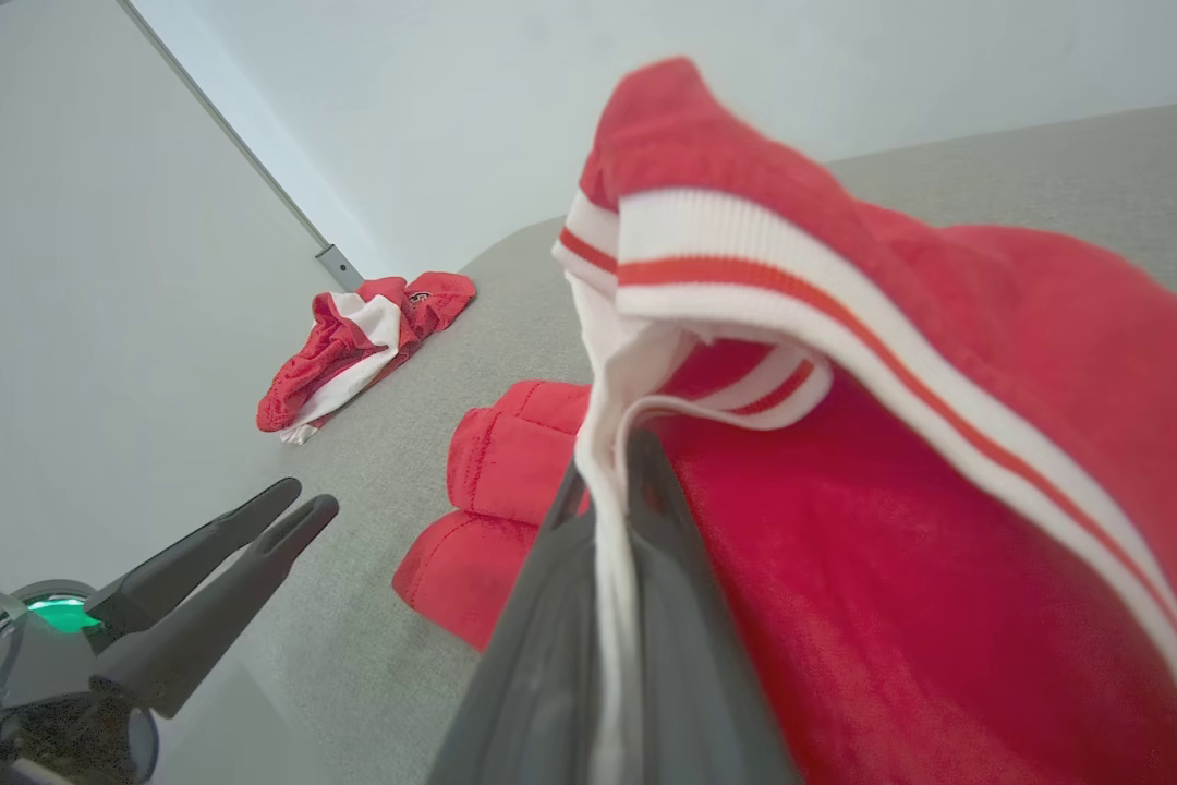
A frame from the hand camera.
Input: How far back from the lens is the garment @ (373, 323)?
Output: Roughly 43.7cm.
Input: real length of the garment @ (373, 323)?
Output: It measures roughly 20.3cm.
